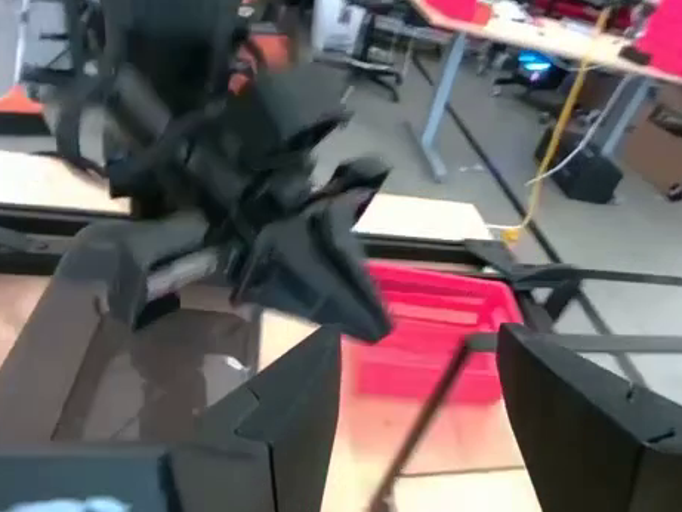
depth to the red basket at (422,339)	0.437 metres
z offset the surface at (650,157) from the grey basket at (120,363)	2.771 metres
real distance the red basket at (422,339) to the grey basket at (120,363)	0.249 metres
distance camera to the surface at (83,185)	0.503 metres
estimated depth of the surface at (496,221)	2.377 metres
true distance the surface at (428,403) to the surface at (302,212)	0.121 metres
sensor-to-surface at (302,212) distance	0.248 metres
